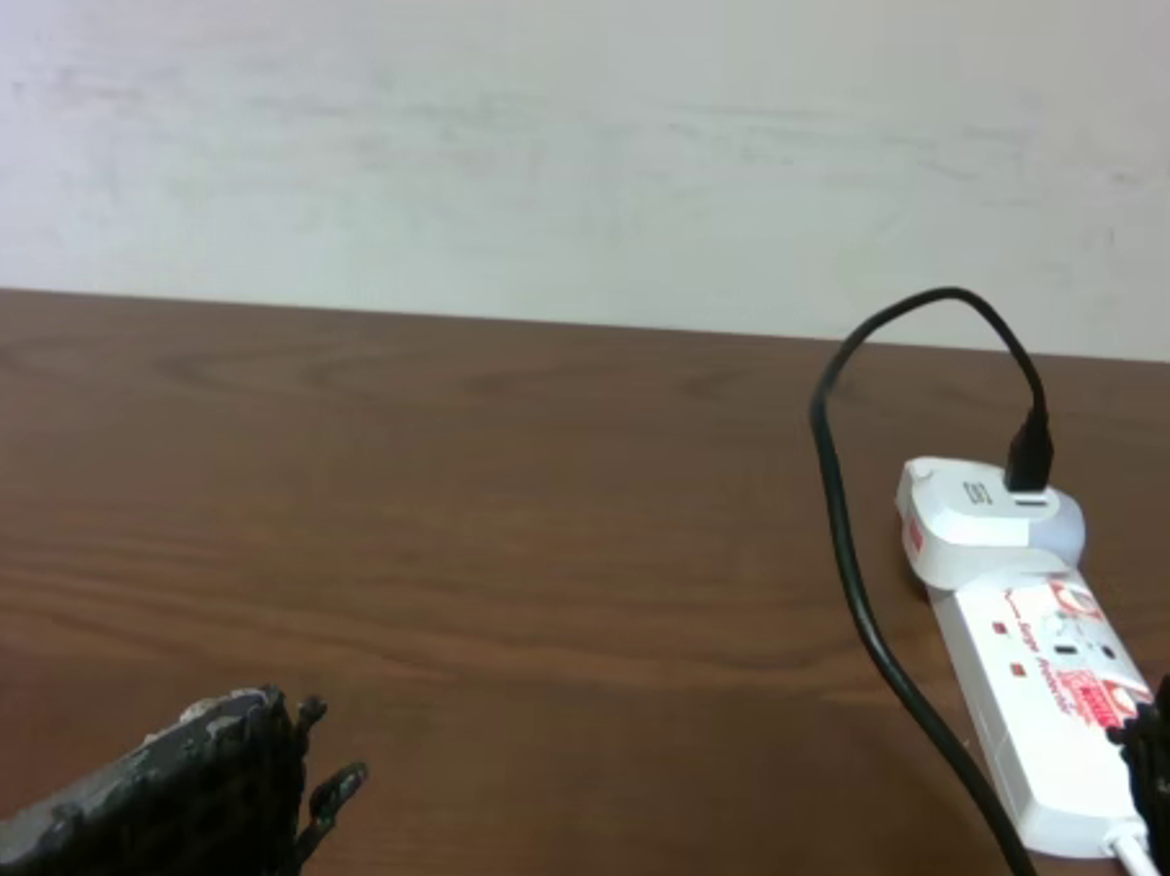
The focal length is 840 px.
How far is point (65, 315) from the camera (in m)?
0.582
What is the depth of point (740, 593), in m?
0.377
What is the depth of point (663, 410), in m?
0.521
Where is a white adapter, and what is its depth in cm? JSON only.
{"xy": [1052, 681], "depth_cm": 30.9}
